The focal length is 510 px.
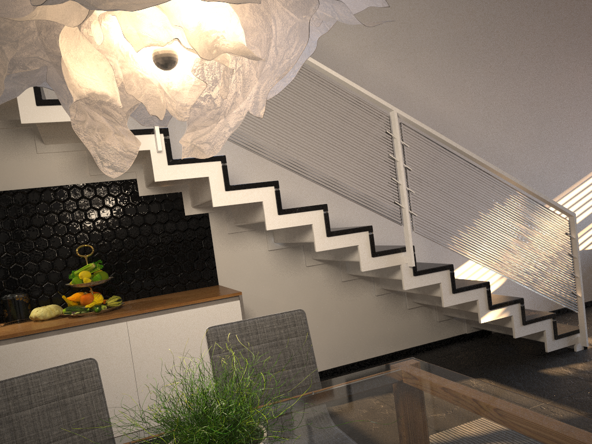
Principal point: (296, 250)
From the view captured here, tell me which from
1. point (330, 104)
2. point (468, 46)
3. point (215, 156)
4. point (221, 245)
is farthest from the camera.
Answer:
point (468, 46)

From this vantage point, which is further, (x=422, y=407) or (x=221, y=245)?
(x=221, y=245)

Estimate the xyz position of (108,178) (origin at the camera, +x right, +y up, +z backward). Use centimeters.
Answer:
(-128, 48, -348)

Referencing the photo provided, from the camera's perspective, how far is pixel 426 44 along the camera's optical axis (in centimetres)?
445

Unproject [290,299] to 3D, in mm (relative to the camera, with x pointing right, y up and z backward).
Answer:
(-43, -387, -3993)

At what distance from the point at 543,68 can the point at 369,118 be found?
2.82 metres

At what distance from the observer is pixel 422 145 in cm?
331

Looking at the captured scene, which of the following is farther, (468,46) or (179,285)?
(468,46)

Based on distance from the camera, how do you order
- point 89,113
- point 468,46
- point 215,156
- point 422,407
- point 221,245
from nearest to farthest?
point 89,113 → point 422,407 → point 215,156 → point 221,245 → point 468,46

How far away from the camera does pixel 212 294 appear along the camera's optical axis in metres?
3.27

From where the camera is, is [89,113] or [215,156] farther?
[215,156]

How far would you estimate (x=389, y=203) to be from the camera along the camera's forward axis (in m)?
3.22

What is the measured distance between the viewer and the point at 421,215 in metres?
3.31

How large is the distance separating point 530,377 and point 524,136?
2.44m

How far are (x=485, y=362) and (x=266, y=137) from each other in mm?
2453

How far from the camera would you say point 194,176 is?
281cm

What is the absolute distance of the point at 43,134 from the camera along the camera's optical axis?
3002 millimetres

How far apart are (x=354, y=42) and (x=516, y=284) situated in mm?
2679

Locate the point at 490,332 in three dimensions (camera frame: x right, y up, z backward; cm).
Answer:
(180, -76, -474)

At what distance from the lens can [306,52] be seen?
139cm

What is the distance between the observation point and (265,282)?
3.91 meters

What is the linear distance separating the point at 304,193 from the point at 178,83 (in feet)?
9.23

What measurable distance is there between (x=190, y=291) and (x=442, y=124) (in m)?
2.64
